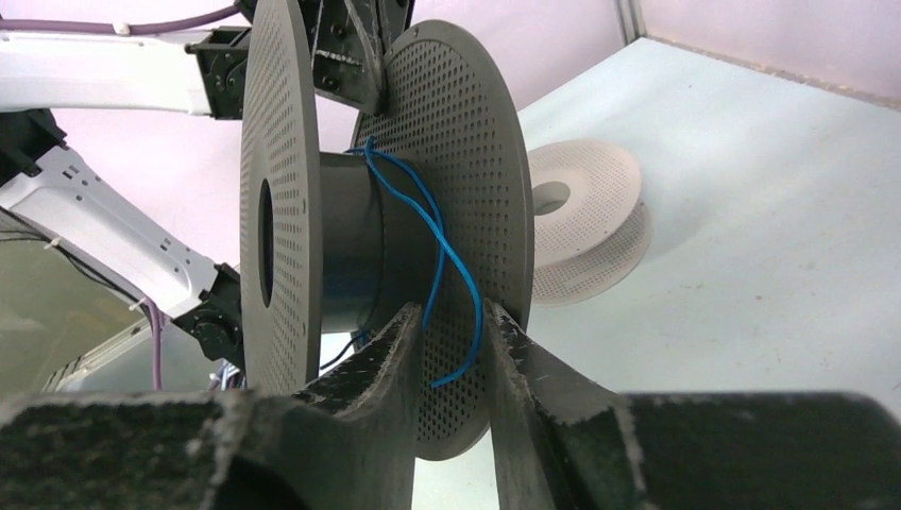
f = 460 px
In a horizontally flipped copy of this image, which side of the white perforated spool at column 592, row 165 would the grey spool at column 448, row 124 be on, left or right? right
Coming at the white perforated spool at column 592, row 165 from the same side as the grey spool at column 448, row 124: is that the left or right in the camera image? left
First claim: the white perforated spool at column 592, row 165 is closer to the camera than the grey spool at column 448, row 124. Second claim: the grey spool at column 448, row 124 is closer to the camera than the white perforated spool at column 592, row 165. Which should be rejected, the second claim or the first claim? the first claim
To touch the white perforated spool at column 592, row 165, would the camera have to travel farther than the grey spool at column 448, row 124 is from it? yes
